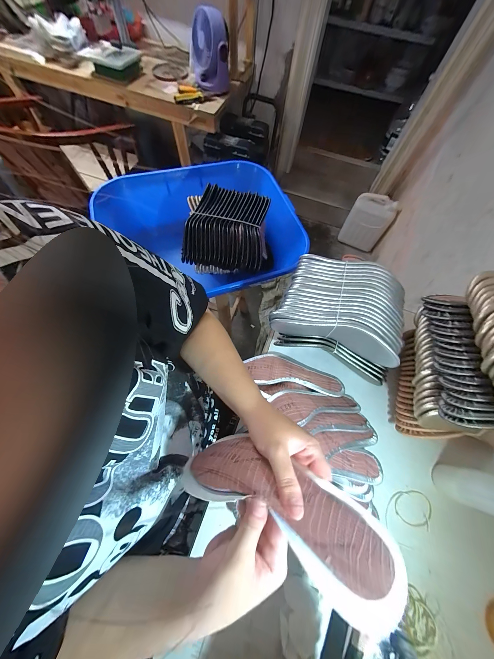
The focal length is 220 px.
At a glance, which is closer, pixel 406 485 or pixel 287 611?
pixel 287 611

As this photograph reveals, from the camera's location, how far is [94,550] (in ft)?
0.654

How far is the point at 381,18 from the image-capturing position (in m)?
1.319

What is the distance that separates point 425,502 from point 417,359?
26.1 centimetres

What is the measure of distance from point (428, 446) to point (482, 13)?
147.9 centimetres

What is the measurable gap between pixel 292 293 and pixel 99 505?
400mm

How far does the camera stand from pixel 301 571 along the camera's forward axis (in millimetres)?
361

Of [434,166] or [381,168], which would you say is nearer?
[434,166]

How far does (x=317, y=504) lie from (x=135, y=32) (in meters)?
2.223

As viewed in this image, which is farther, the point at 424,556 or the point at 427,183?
the point at 427,183

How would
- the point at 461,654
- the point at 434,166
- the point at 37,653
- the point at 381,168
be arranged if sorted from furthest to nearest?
the point at 381,168 → the point at 434,166 → the point at 461,654 → the point at 37,653

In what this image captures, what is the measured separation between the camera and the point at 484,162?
933 millimetres

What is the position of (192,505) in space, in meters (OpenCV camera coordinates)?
(-0.109, 0.353, 0.441)

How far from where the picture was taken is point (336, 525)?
8.15 inches

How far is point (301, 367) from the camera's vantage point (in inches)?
19.07

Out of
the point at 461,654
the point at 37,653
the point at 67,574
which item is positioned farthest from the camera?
the point at 461,654

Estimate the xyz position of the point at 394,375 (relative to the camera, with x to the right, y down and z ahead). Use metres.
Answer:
(0.315, 0.099, 0.470)

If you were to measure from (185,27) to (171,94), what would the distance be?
17.71 inches

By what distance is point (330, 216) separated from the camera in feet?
5.516

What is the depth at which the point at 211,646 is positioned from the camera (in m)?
0.328

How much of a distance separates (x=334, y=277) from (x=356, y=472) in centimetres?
34.9

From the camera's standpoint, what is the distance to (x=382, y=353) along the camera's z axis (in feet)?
1.323

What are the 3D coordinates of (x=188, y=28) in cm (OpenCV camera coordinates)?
(-29.8, -152.9, 111.4)
